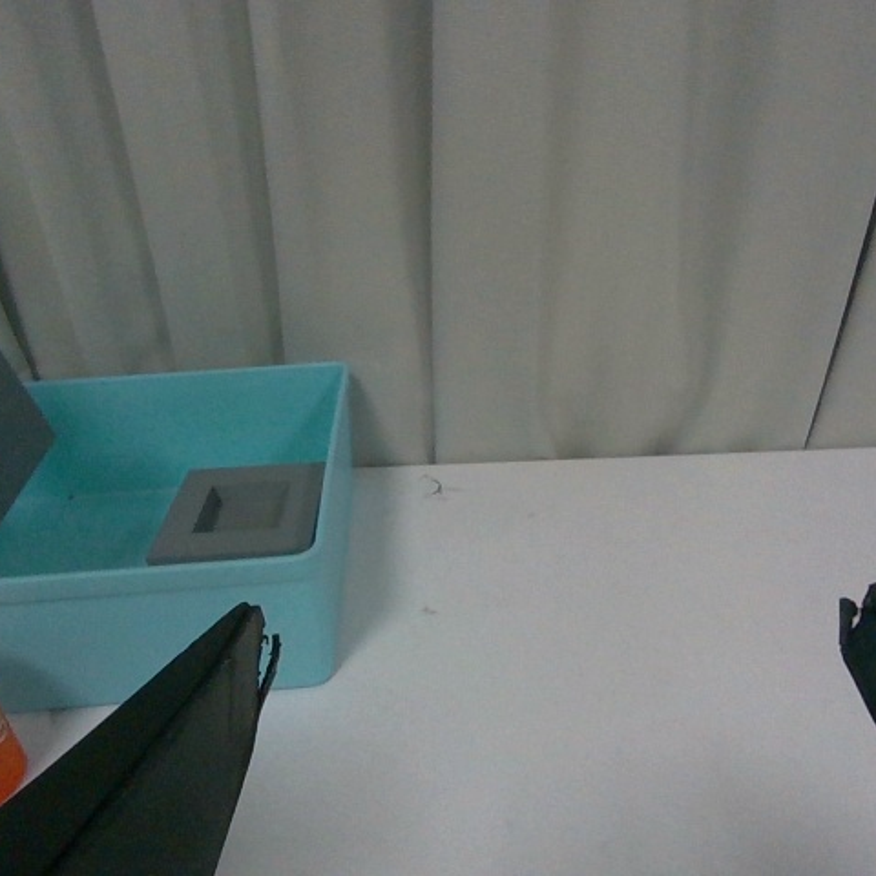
What's the forward offset of the box seen at [70, 621] from the fingertips along the tool axis in mm?

approximately 197 mm

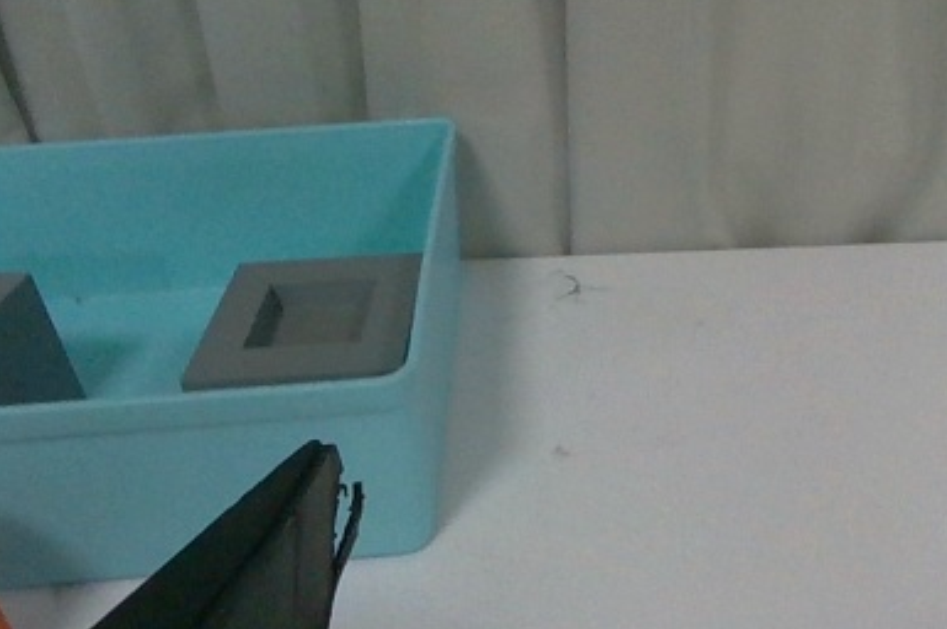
What's the forward offset of the box seen at [72, 490] from the fingertips along the tool axis in mm?

approximately 198 mm

